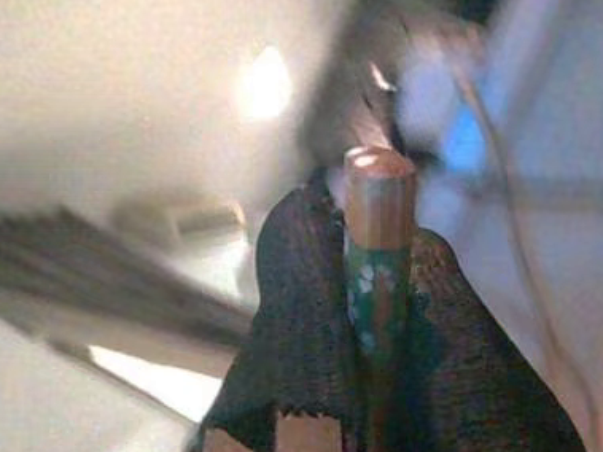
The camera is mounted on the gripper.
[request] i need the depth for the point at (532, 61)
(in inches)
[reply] About 19 in
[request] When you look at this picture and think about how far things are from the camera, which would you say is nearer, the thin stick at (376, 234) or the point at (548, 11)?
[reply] The thin stick at (376, 234)
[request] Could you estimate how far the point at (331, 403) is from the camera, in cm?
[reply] About 6 cm
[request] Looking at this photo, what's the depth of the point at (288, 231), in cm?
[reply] About 9 cm
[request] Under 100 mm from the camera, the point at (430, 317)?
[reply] Yes
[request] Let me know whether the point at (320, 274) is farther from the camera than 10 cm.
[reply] No
